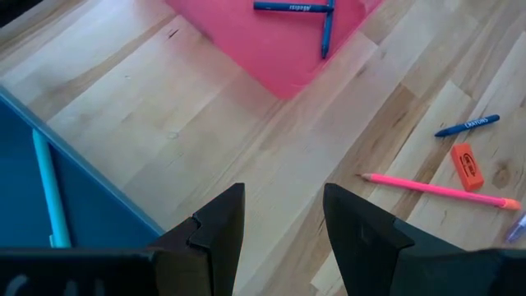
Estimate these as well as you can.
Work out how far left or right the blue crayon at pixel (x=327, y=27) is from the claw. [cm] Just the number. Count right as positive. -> 5.9
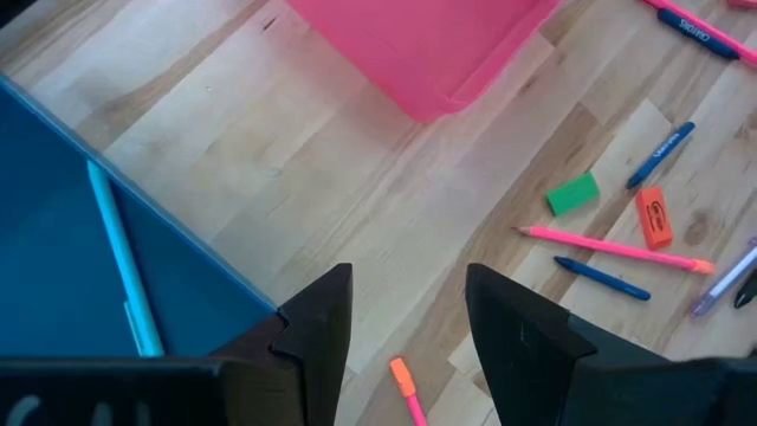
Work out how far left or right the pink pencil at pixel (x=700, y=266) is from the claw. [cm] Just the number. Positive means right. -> 25.4
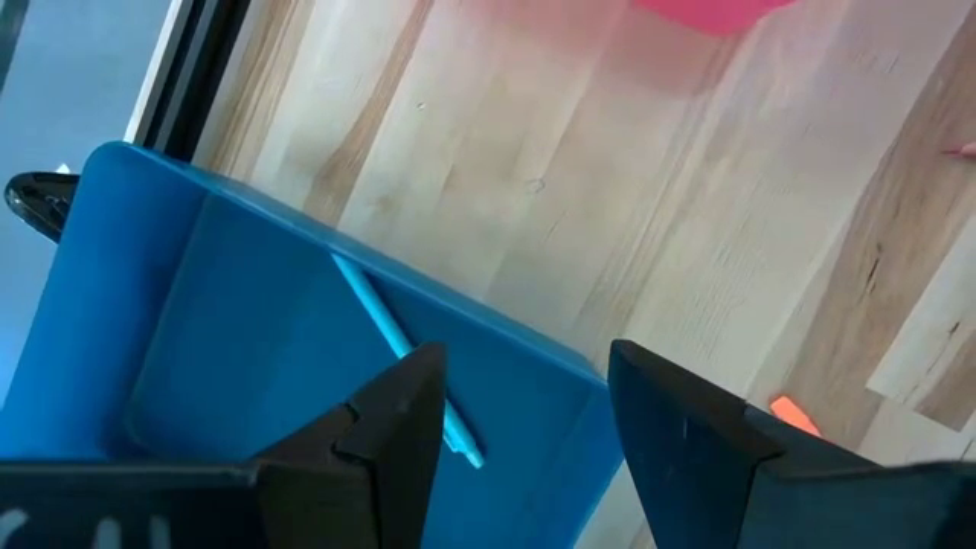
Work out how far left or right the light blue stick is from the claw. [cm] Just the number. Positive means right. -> -2.6
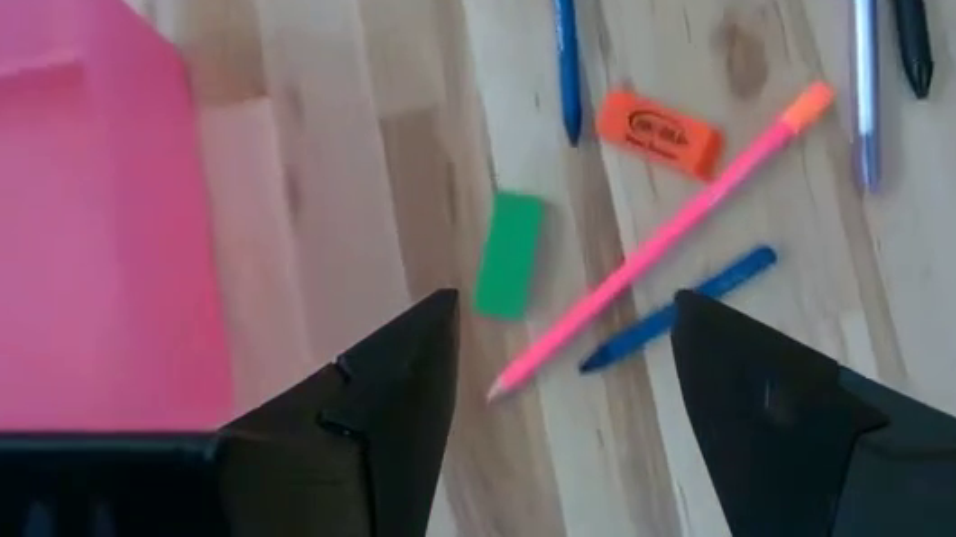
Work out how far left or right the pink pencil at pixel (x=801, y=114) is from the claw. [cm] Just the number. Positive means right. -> 9.9
